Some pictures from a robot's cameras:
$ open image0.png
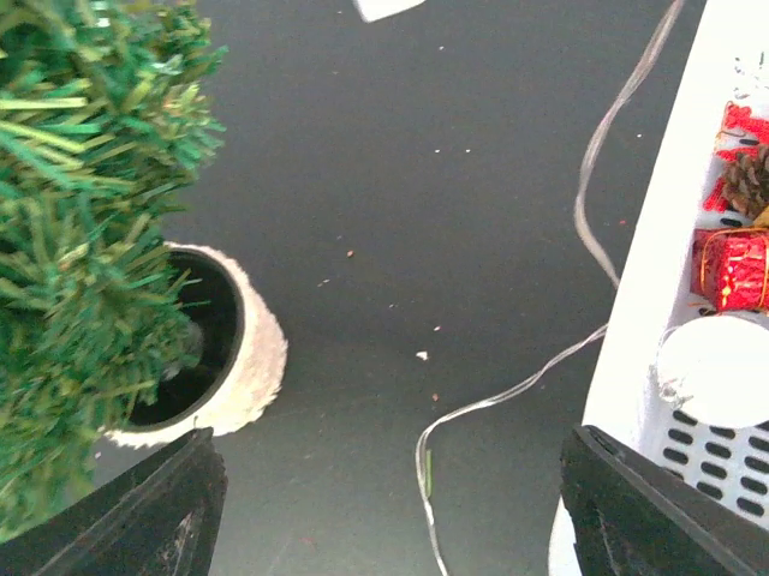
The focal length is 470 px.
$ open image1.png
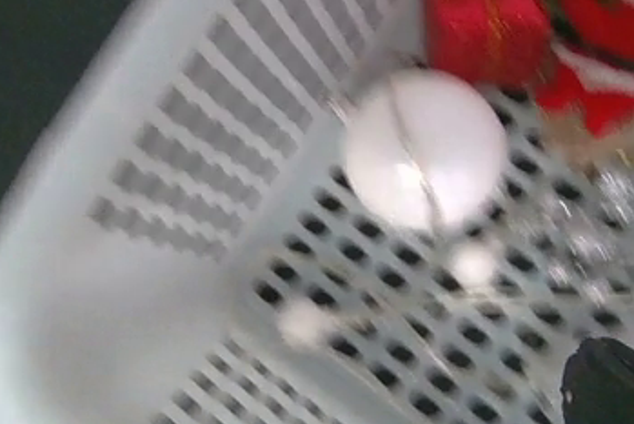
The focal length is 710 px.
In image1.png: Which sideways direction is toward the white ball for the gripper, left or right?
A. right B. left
A

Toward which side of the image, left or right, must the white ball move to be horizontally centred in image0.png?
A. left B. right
A

